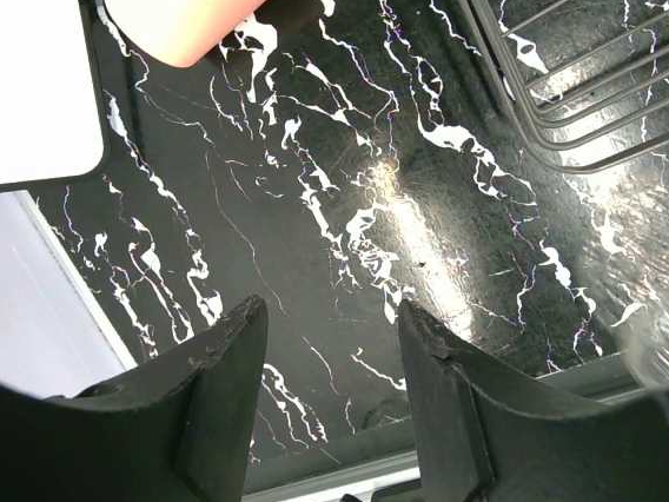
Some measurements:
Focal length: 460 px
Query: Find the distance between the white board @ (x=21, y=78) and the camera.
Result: Approximately 28.3 cm.
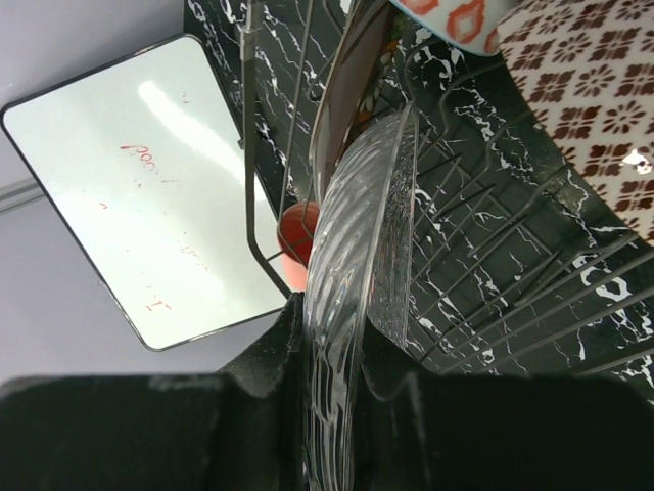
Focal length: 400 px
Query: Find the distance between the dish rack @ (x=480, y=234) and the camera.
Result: Approximately 33.2 cm.
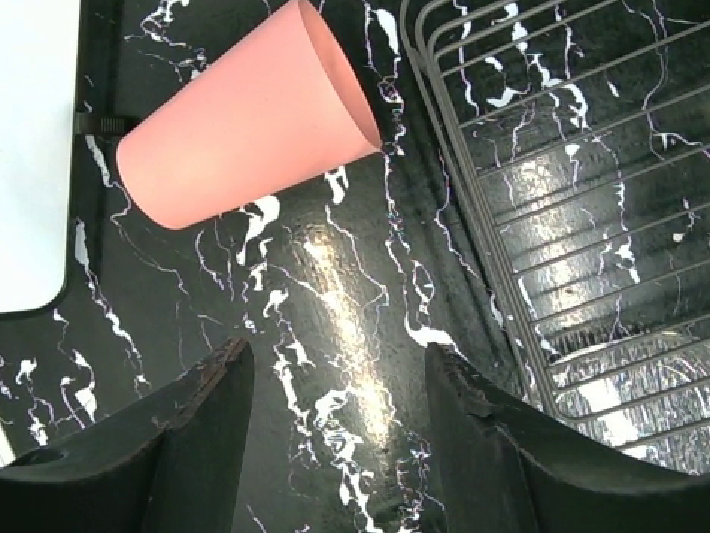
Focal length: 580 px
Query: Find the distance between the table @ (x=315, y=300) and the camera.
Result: Approximately 37.6 cm.
